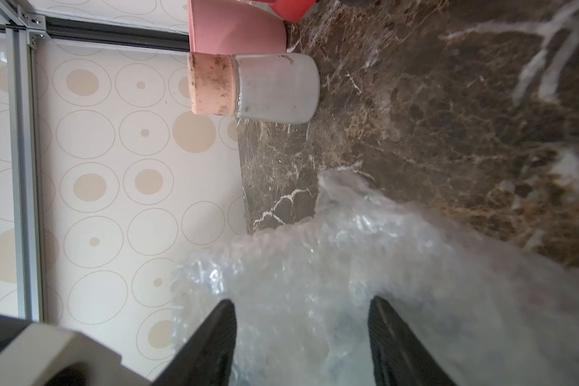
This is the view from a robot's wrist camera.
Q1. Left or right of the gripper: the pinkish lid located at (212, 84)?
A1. left

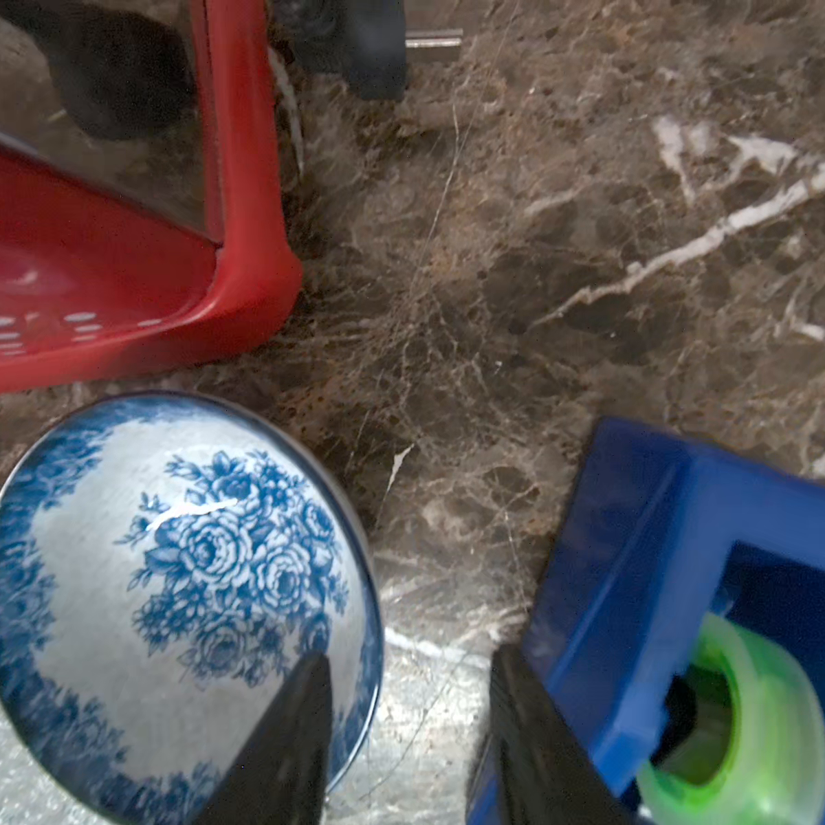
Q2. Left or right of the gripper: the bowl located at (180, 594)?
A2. left

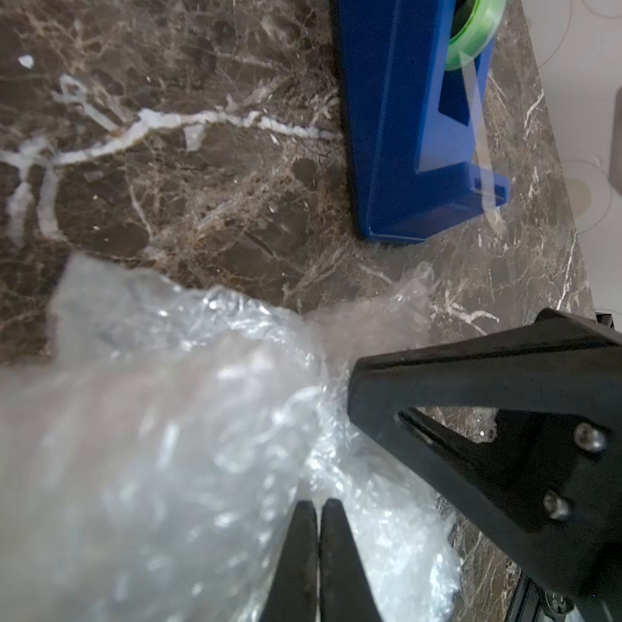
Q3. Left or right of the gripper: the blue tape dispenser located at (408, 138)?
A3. right

